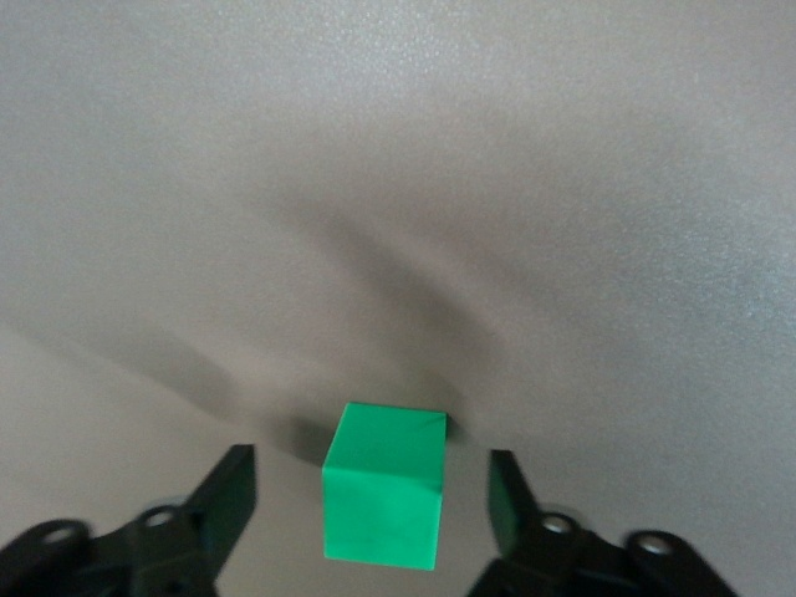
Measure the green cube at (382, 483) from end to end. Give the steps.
True size ≈ 4.4 cm
Opposite edges: (374, 562), (390, 406)
Apparent size = √((390 − 374)² + (562 − 406)²) = 157 px
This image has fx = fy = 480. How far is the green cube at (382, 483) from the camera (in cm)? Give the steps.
Distance = focal length × true size / apparent size = 480 × 4.4 / 157 = 13.5 cm
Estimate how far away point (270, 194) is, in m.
0.133
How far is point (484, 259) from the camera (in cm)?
13.2
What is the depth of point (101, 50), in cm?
12.5
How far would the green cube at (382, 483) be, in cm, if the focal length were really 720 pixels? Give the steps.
Distance = focal length × true size / apparent size = 720 × 4.4 / 157 = 20.2 cm
